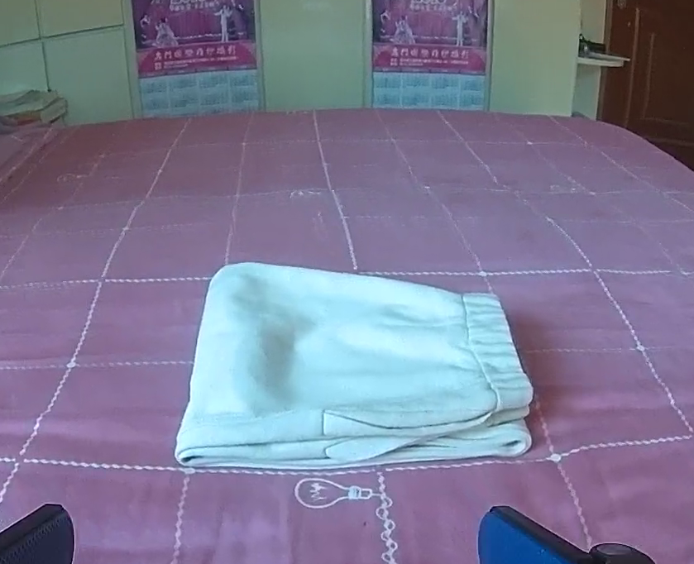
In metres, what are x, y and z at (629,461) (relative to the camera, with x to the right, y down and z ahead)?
(0.246, 0.145, 0.482)

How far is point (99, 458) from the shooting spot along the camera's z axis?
47.2 centimetres

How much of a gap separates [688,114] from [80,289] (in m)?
2.873

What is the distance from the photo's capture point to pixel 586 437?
1.671 feet

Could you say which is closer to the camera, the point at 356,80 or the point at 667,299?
the point at 667,299

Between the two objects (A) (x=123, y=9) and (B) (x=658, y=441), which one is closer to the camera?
(B) (x=658, y=441)

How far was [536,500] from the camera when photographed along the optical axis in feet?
1.467

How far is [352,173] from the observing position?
105.9cm

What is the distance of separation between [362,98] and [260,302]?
1.532m

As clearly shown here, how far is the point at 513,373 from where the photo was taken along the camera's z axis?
0.514m

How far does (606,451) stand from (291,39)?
171.1 cm

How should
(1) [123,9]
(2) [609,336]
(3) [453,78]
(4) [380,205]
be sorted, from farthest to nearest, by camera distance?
(3) [453,78]
(1) [123,9]
(4) [380,205]
(2) [609,336]

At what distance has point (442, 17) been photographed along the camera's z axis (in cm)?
191.0

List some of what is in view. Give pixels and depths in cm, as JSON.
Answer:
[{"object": "cream pants", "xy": [353, 365], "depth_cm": 54.4}, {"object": "bed", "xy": [527, 188], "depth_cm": 102.6}]

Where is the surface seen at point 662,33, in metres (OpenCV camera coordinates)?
(1.442, -1.155, 2.415)

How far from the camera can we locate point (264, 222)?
86.6cm

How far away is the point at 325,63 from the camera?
1938 mm

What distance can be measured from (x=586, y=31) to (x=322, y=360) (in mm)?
2389
